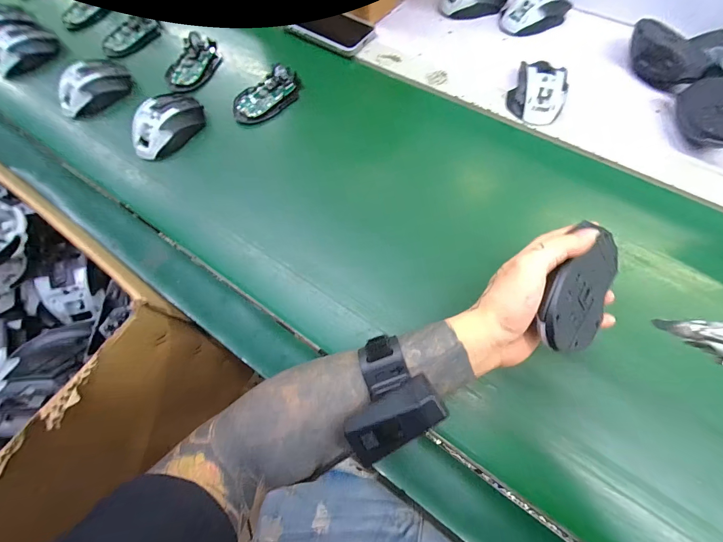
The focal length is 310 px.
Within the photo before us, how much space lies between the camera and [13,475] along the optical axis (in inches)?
10.55

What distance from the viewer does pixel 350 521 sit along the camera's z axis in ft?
1.17

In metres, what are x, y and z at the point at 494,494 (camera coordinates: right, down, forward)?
(0.116, 0.195, 0.266)

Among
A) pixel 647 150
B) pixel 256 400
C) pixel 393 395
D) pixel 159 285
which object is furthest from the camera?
pixel 647 150

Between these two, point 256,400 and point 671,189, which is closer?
point 256,400

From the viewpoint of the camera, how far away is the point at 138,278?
0.35 m

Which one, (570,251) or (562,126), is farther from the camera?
(562,126)

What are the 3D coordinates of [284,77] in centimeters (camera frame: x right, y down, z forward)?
(-11.8, -29.7, 47.0)

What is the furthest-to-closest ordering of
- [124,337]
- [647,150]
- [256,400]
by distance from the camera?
[647,150]
[124,337]
[256,400]

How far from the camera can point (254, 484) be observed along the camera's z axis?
22.1 centimetres

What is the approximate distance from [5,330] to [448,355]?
20.87 inches

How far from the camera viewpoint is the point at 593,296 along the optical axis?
256 millimetres

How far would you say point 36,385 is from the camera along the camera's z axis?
0.30 m

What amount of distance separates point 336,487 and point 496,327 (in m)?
0.29

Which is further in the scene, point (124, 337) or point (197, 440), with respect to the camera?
point (124, 337)

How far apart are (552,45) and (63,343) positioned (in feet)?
2.63

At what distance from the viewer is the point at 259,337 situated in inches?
12.69

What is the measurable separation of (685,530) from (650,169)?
1.311 ft

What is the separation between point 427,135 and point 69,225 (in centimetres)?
51.5

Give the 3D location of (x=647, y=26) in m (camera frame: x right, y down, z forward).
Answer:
(0.399, -0.342, 0.426)

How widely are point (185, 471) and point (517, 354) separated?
256mm

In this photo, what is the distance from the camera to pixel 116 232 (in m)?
0.38

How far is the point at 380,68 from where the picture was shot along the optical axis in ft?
1.60
